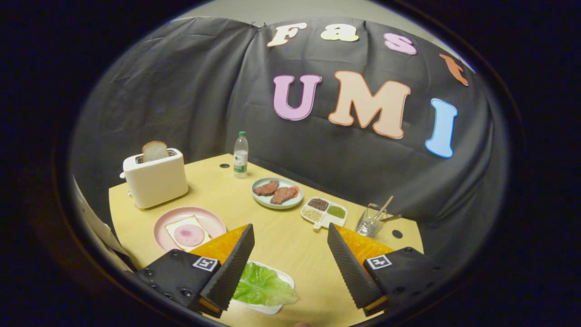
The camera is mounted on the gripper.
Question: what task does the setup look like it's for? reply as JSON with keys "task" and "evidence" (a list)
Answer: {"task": "preparing food, likely a sandwich", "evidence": ["bread in a toaster", "lettuce on a tray", "plate of cooked meat", "sauces in a divided dish"]}

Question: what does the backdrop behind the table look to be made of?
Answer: Dark fabric

Question: Depth of the small white tray seen at <287, 278> from the viewer?
Answer: 245 mm

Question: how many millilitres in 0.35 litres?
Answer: 350 ml

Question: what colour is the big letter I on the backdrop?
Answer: Light blue

